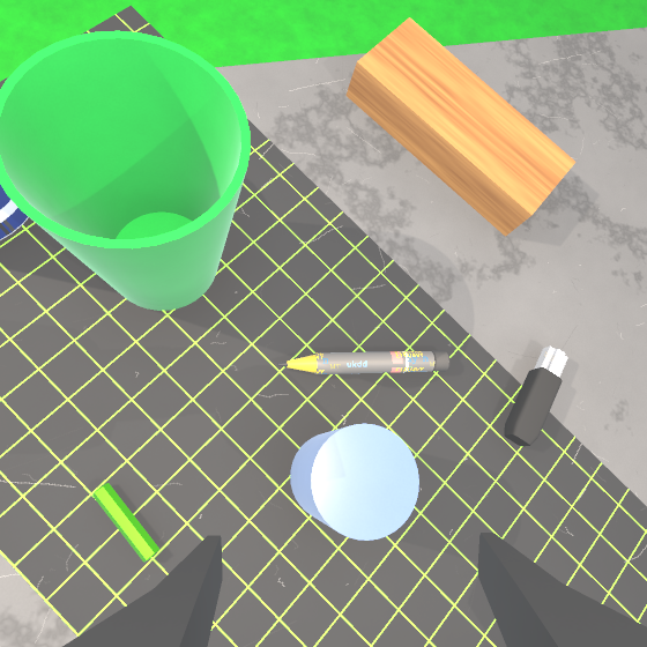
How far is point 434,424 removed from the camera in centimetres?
26.2

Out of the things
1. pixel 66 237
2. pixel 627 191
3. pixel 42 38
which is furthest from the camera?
pixel 42 38

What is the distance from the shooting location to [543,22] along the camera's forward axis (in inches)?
66.02

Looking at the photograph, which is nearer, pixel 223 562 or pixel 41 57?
pixel 41 57

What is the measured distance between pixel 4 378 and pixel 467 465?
226mm

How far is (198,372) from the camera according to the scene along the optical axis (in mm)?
247

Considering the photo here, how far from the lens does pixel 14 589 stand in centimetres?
21.1

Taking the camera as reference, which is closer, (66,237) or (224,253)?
(66,237)

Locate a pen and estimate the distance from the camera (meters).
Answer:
(371, 362), 0.253 meters

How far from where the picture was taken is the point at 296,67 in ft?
1.001

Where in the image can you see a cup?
[127,160]

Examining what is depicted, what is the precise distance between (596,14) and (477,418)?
6.651ft

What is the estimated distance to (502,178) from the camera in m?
0.278

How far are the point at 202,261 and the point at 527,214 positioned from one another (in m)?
0.181

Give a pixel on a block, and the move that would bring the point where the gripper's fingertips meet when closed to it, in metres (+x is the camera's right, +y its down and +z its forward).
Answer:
(458, 126), offset (0.067, -0.172, 0.145)

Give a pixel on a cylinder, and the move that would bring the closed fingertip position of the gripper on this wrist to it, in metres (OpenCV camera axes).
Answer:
[356,481], offset (0.005, -0.004, 0.050)

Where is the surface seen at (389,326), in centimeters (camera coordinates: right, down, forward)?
(3.6, 0.2, 27.2)

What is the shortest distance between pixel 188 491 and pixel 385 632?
0.111 m

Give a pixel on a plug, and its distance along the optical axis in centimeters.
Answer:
(535, 398), 26.2 centimeters

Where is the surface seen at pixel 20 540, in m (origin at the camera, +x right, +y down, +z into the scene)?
(-0.129, 0.092, 0.215)

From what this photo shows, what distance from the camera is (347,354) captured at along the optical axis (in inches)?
9.99

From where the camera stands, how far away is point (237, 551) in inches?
9.04
